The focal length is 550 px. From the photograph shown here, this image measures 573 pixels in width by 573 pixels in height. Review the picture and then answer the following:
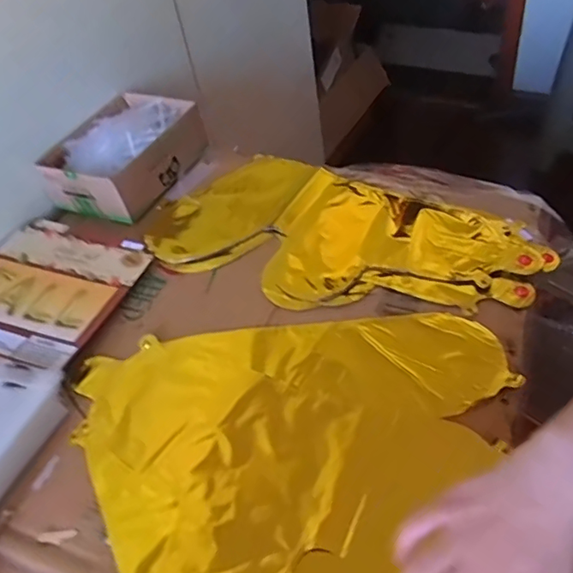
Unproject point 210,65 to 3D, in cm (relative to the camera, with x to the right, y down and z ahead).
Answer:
(-18.3, -54.1, 133.3)

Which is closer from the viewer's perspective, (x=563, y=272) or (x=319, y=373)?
(x=319, y=373)

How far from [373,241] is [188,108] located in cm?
32.2

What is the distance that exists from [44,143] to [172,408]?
598 millimetres

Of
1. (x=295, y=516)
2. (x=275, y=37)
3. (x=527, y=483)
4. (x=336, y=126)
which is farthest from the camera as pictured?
(x=336, y=126)

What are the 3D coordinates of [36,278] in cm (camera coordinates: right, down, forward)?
(-27.2, -1.1, 64.3)

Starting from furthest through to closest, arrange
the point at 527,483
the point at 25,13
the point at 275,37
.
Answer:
the point at 275,37, the point at 25,13, the point at 527,483

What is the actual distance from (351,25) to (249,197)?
1.445m

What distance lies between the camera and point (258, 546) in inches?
16.96

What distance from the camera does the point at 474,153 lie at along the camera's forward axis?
192.2cm

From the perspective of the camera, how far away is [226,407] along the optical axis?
20.05 inches

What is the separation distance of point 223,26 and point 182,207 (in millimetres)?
774

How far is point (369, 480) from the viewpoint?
451 millimetres

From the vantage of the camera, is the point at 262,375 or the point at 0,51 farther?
the point at 0,51

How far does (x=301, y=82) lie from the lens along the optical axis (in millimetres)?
1351

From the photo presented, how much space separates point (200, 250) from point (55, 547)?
0.325 meters

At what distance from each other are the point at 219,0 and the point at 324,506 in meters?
1.168

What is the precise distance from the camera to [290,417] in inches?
19.38

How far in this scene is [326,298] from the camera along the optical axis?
57.8 cm

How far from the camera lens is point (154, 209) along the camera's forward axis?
71.4cm

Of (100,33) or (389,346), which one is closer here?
(389,346)

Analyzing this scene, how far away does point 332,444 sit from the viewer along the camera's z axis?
0.474 metres

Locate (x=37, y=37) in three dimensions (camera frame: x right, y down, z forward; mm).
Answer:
(-371, -376, 845)
